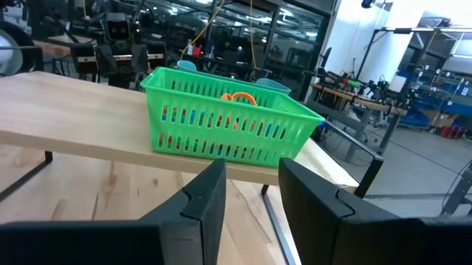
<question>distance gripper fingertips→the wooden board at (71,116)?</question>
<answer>Around 8.4 inches.</answer>
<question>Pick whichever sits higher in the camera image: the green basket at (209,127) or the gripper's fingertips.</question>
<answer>The green basket at (209,127).</answer>
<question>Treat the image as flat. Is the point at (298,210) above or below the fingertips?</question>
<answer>Below.</answer>
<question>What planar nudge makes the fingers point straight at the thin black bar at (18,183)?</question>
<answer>12.2 inches left, 5.0 inches down.</answer>
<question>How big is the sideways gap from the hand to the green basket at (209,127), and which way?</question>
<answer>1.2 inches left.</answer>
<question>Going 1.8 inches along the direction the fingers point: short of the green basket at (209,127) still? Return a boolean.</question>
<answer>True</answer>
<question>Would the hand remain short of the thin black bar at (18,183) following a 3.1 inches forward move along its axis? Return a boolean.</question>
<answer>True</answer>
